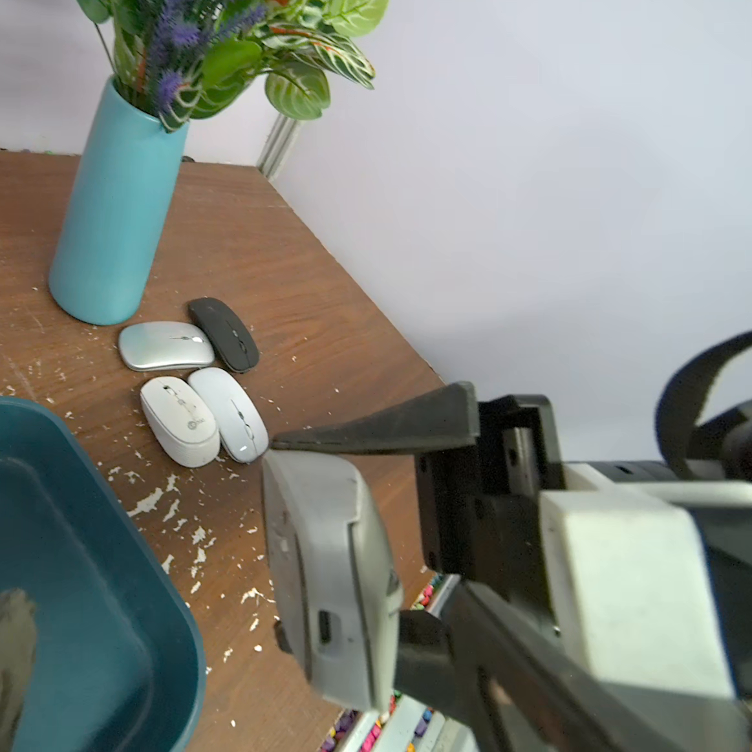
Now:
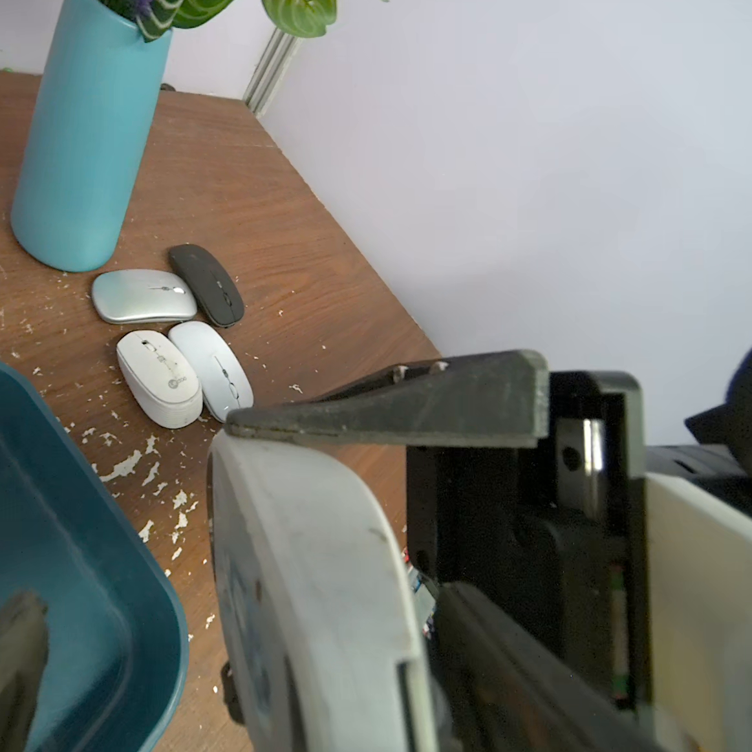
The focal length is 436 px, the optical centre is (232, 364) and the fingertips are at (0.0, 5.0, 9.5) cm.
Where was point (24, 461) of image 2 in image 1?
[56, 497]
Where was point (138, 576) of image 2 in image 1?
[160, 605]
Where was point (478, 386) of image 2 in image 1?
[429, 404]
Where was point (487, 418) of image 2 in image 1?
[439, 425]
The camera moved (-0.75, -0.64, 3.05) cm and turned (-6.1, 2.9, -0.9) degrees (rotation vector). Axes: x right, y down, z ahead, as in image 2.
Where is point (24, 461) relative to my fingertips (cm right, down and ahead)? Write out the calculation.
Match in image 1: (56, 497)
Lens distortion: small, but non-square pixels can throw off triangulation
Depth ~ 30.6 cm
Right of the camera ~ -14.6 cm
Down from the camera ~ 6.4 cm
Offset = (right, down, depth) - fingertips = (-14.6, 6.4, 30.6) - (0.0, 5.0, 9.5) = (-14.6, 1.4, 21.1) cm
Between the fingers? no
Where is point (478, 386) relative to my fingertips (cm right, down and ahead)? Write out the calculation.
Match in image 1: (429, 404)
Lens distortion: small
With the camera's turn undone = (429, 404) rotated by (6.1, -2.9, 0.9) degrees = (402, 360)
Parallax in x = 402 - 478 = -76 px
Pixels from centre = 402 - 232 = 170 px
Depth = (focal length * move right - pixels from centre * move ahead) / parallax = (436 * (-0.75) - 170 * 3.05) / (-76) = (-327 - 518.5) / (-76) = -845.5 / (-76) = 11.1 cm
Right of the camera = (x - centre x) * depth / focal length = (478 - 232) * 11.1 / 436 = 6.3 cm
Down from the camera = (y - centre y) * depth / focal length = (386 - 364) * 11.1 / 436 = 0.6 cm
Offset = (right, down, depth) - fingertips = (6.3, 0.6, 11.1) - (0.0, 5.0, 9.5) = (6.3, -4.4, 1.6) cm
Between the fingers? no
